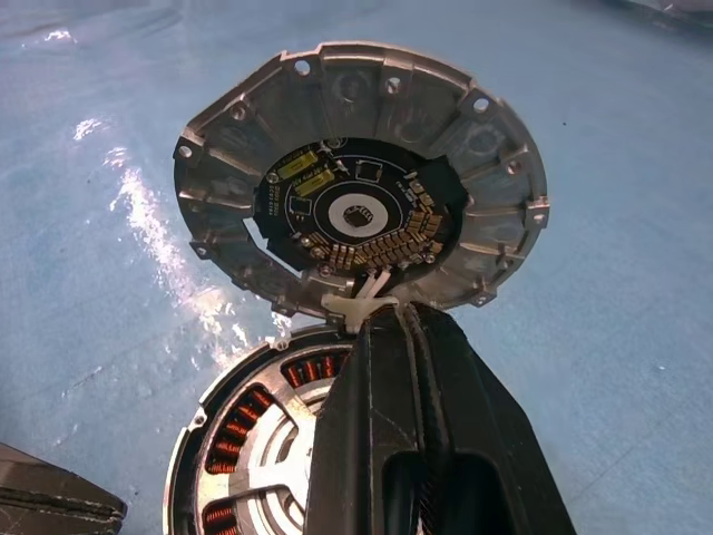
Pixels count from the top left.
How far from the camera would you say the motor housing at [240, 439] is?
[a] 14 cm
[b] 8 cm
a
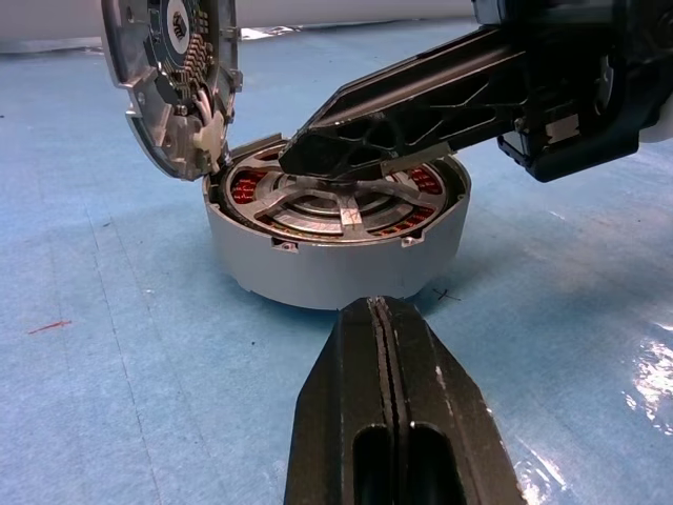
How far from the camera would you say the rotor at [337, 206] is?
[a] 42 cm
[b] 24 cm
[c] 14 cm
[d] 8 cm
c
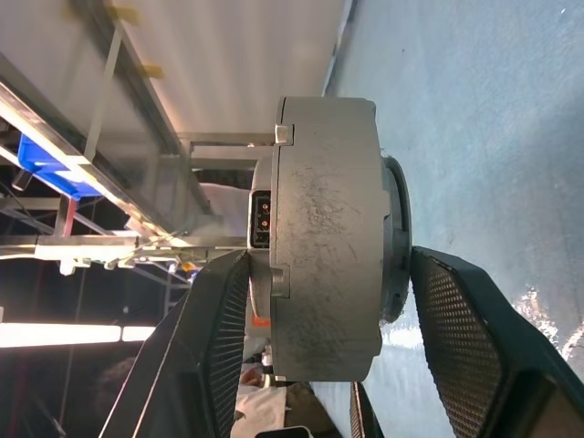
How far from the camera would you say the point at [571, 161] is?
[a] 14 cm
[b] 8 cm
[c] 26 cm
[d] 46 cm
a
